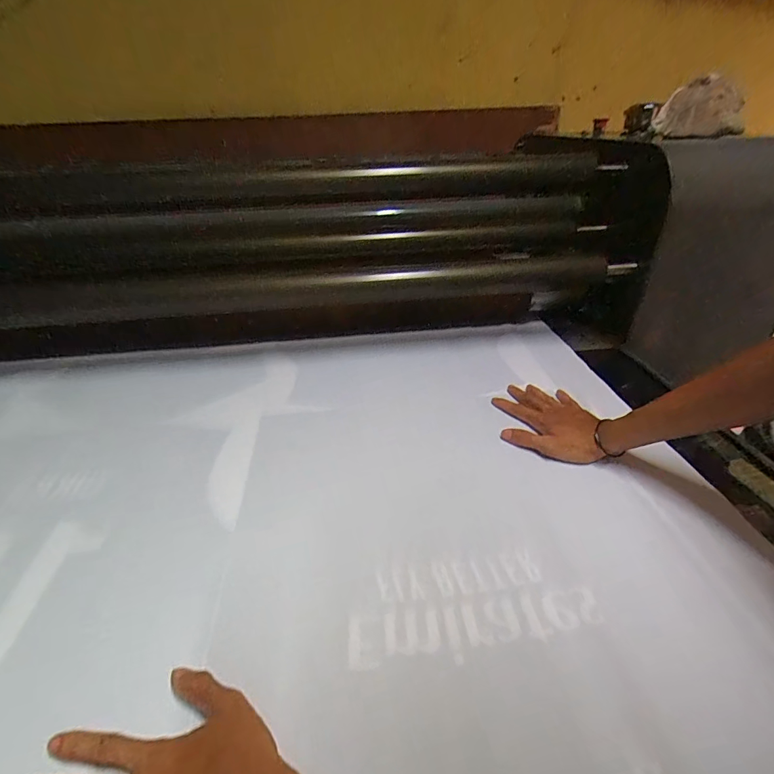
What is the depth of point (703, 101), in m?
0.70
